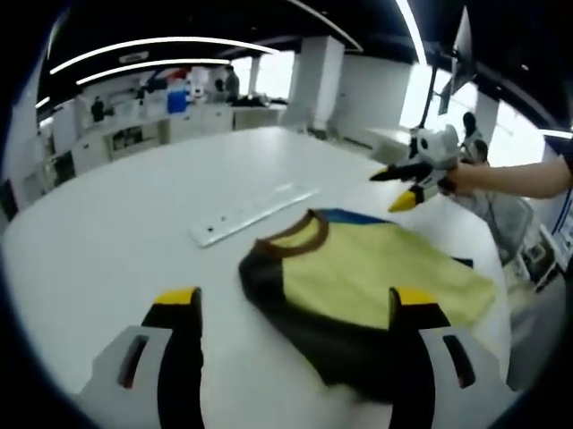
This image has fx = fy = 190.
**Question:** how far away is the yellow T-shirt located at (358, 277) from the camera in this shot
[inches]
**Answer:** 9.2 inches.

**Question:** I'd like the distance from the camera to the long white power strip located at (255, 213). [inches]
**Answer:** 13.1 inches.

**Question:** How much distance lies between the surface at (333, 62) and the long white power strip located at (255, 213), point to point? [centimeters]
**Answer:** 444.8 centimeters.

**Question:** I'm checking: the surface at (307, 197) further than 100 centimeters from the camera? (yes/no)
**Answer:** No.

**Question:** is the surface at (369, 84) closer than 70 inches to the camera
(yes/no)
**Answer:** No.

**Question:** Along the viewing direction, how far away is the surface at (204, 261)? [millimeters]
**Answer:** 229 millimeters.

